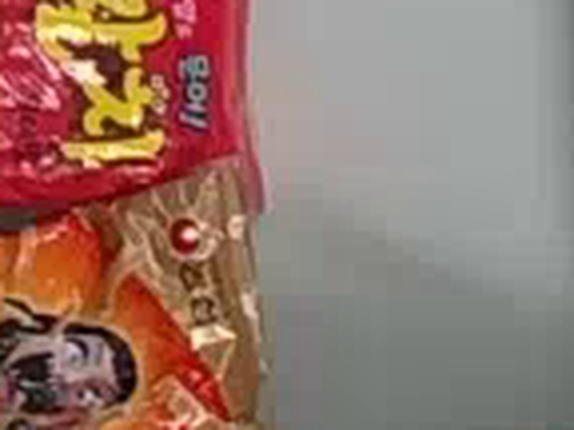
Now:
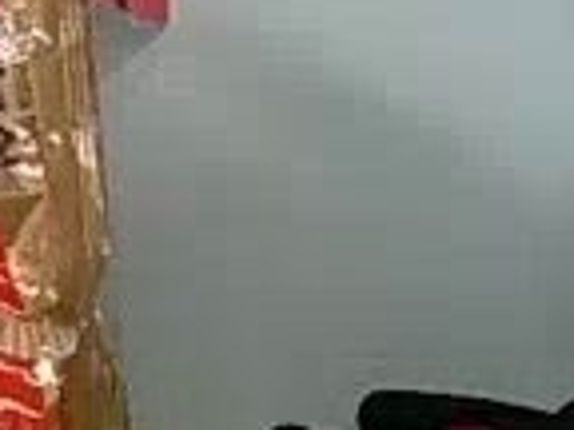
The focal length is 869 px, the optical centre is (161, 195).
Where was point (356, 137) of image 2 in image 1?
[405, 279]
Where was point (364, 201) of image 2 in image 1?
[415, 320]
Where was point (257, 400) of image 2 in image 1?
out of view
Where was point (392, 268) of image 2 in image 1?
[437, 362]
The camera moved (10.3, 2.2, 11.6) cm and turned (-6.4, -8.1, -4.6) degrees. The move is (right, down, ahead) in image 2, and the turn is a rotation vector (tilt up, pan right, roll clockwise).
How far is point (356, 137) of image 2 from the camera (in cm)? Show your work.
Same point in image 1: (405, 279)
Lens distortion: small
With the camera's turn undone = (405, 279) rotated by (6.4, 8.1, 4.6) degrees = (538, 209)
Parallax in x = 538 - 356 = 182 px
Pixels from centre = 538 - 161 = 377 px
Depth = (focal length * move right - pixels from centre * move ahead) / parallax = (869 * 10.3 - 377 * 11.6) / 182 = (8950.7 - 4373.2) / 182 = 4577.5 / 182 = 25.2 cm
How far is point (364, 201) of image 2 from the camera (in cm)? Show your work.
Same point in image 1: (415, 320)
Lens distortion: small
With the camera's turn undone = (415, 320) rotated by (6.4, 8.1, 4.6) degrees = (544, 252)
Parallax in x = 544 - 364 = 180 px
Pixels from centre = 544 - 161 = 383 px
Depth = (focal length * move right - pixels from centre * move ahead) / parallax = (869 * 10.3 - 383 * 11.6) / 180 = (8950.7 - 4442.8) / 180 = 4507.9 / 180 = 25.0 cm
